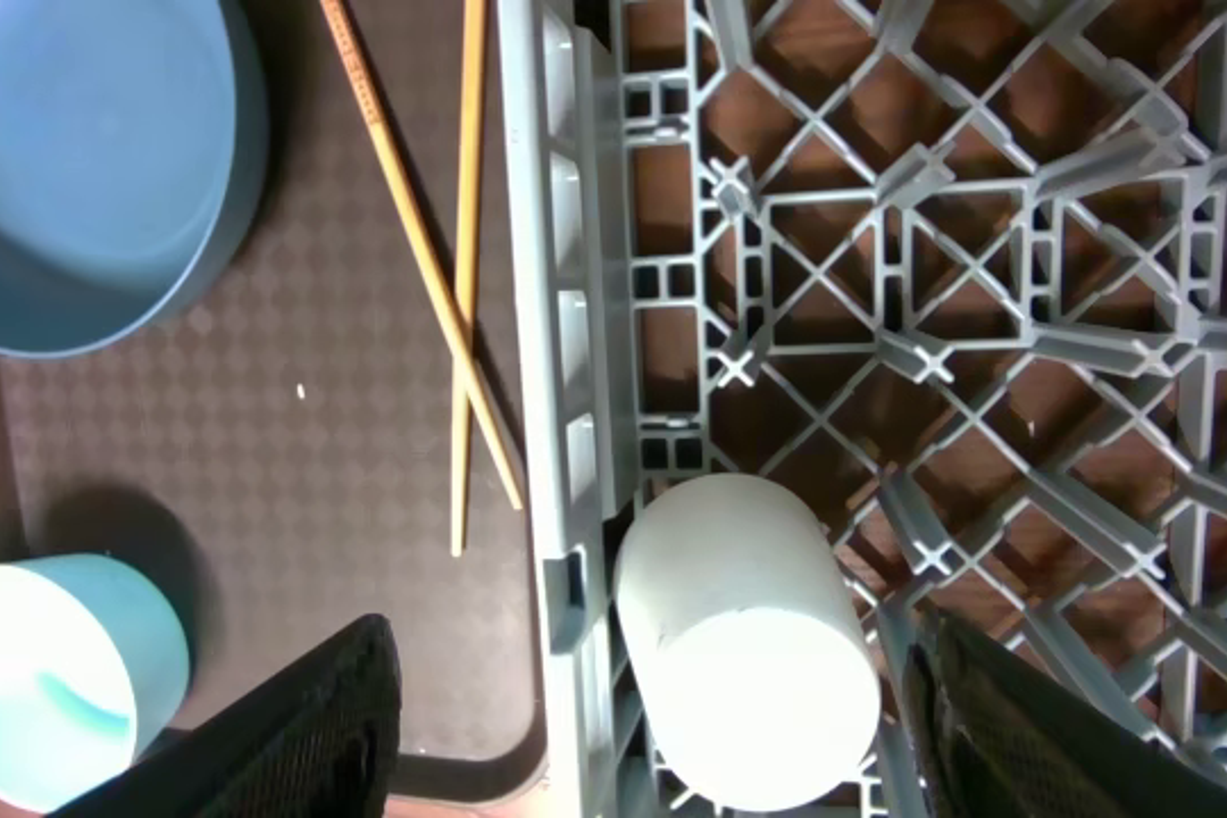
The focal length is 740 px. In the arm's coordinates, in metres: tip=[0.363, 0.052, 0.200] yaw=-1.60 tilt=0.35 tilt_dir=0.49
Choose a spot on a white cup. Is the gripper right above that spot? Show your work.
White cup: at (735, 612)
Going straight down, the gripper lands at: (734, 433)
Error right in the image ≈ 0.008 m
Error up in the image ≈ -0.026 m
Image right, in the arm's axes = (cos(yaw), sin(yaw)) = (cos(-1.60), sin(-1.60)) = (-0.029, -1.000)
Image up, in the arm's axes = (-sin(yaw), cos(yaw)) = (1.000, -0.029)
Move = error right × image right + error up × image up = 0.008 × (-0.029, -1.000) + (-0.026) × (1.000, -0.029) = (-0.026, -0.007) m
Target = tip + move = (0.363, 0.052) + (-0.026, -0.007) = (0.337, 0.045) m
Distance to move = √((-0.026)² + (-0.007)²) = 0.027 m
Lined up (within 0.02 m)? 0.027 ≥ 0.02, so no
